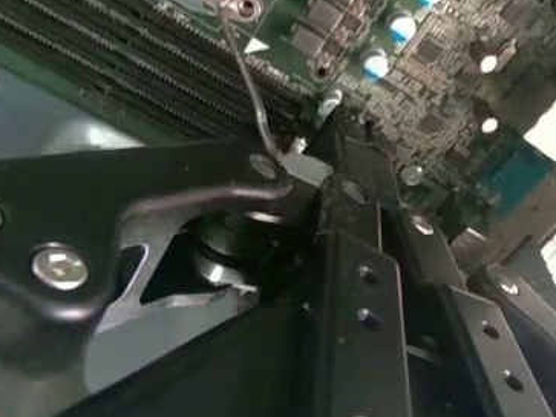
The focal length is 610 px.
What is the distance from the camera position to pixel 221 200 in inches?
3.92

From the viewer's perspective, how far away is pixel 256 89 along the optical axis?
0.208m

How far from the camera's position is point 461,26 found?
0.192 metres

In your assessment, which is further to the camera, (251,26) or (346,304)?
(251,26)

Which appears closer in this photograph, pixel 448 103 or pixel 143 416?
pixel 143 416

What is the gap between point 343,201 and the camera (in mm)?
114

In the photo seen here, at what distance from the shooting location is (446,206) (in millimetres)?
224

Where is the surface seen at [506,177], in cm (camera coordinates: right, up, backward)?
(8.1, 1.1, -21.2)

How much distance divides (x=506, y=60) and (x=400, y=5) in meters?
0.039

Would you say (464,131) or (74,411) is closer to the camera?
(74,411)

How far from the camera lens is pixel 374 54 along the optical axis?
19.3 centimetres

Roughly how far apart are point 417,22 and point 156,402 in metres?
0.160

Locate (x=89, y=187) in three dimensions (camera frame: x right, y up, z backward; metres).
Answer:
(-0.026, 0.003, -0.085)

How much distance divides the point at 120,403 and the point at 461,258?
168 millimetres

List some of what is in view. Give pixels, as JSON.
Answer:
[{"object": "thin wire lever", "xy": [253, 92]}]

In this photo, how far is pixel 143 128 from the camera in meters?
0.221

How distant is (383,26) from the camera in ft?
0.636

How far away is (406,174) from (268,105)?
5.6 centimetres
